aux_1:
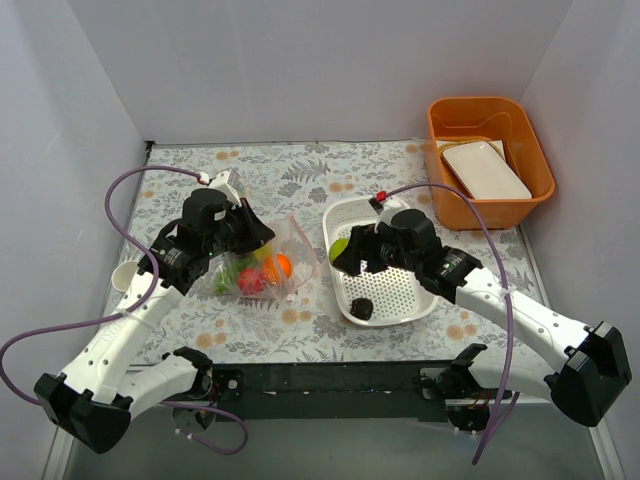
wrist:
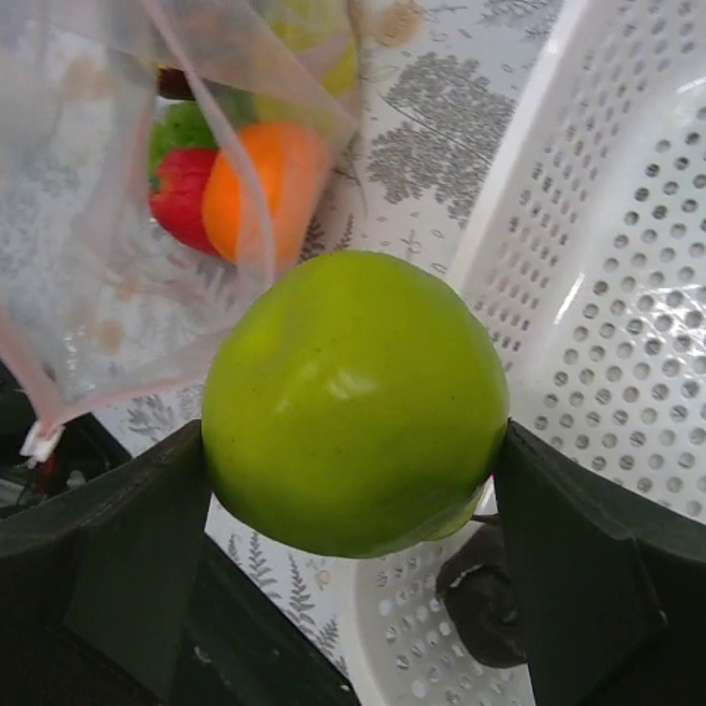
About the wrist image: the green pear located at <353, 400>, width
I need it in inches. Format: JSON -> {"result_in": 2.5}
